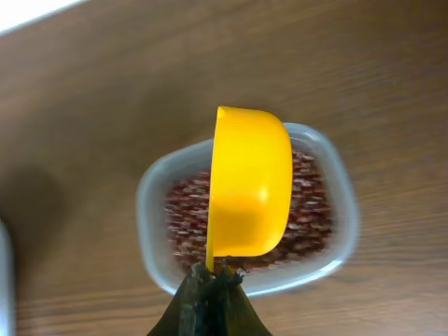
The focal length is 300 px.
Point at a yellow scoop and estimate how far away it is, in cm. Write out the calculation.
Location: (252, 168)
Endpoints: (246, 256), (255, 110)
Size in pixels = √((255 - 246)² + (256 - 110)²) = 146 px
Physical size ≈ 5.7 cm
Depth = focal length × physical size / size in pixels = 300 × 5.7 / 146 = 11.7 cm
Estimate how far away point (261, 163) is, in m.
0.108
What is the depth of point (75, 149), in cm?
36.6
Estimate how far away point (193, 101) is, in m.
0.343
